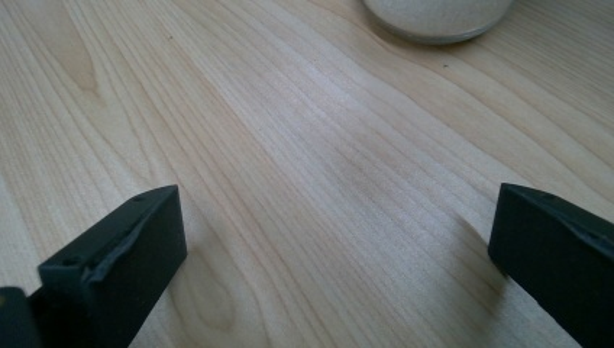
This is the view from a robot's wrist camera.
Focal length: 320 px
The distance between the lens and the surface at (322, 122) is 16 cm.
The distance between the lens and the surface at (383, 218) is 13 cm.
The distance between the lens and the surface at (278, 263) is 13 cm.
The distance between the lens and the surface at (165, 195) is 9 cm.
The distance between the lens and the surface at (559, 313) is 7 cm.
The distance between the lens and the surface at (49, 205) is 14 cm.
